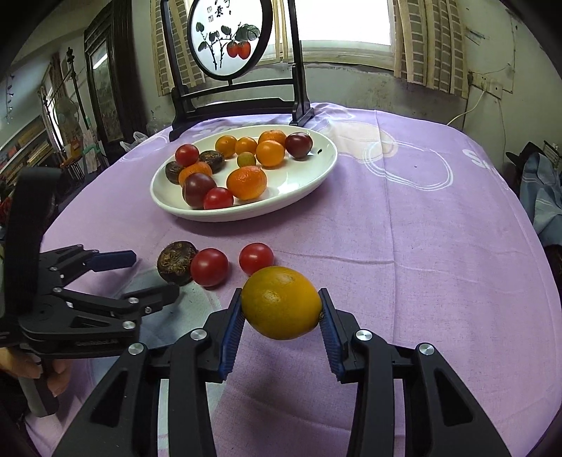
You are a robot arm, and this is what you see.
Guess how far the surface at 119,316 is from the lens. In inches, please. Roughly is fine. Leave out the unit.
4
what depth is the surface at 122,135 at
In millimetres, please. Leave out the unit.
1129
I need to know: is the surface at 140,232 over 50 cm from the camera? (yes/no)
no
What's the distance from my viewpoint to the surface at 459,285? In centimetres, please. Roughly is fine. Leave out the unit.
14
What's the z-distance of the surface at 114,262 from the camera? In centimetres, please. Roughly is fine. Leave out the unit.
17
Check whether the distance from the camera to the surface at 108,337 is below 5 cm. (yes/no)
no
